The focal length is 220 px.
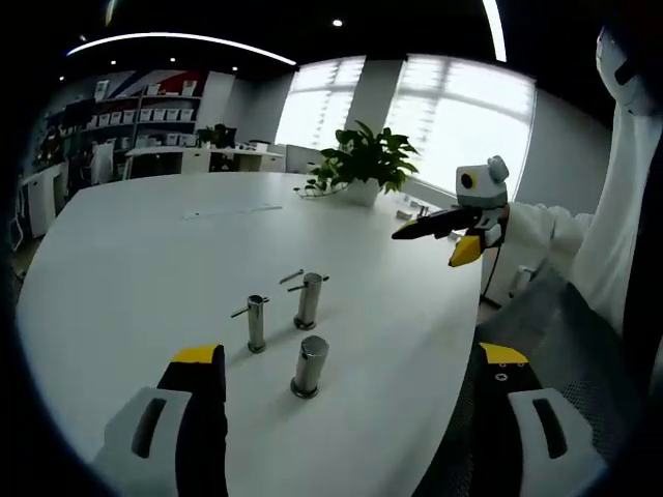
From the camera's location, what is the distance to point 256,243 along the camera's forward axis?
1.266 feet

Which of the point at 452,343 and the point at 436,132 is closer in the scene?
the point at 452,343

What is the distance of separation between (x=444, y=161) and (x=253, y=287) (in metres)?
2.531

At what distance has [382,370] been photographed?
210 millimetres

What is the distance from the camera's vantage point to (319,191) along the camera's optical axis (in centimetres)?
94.4

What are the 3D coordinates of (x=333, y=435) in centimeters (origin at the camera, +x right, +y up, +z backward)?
(-1.0, -14.9, -13.3)

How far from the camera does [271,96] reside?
3.797 metres

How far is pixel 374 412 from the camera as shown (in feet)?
0.526

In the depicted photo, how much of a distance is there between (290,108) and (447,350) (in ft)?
15.177

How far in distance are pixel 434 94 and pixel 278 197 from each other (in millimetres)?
2542

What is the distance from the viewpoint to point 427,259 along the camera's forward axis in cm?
55.1

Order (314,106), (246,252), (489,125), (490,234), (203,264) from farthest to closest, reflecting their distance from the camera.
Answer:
(314,106) → (489,125) → (246,252) → (203,264) → (490,234)

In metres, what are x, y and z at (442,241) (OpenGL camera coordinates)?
(0.370, 0.041, -0.775)

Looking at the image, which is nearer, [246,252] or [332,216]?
[246,252]

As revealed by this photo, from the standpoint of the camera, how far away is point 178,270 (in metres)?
0.251

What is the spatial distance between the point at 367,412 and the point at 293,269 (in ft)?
0.798

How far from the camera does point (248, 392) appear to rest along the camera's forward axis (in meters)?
0.147
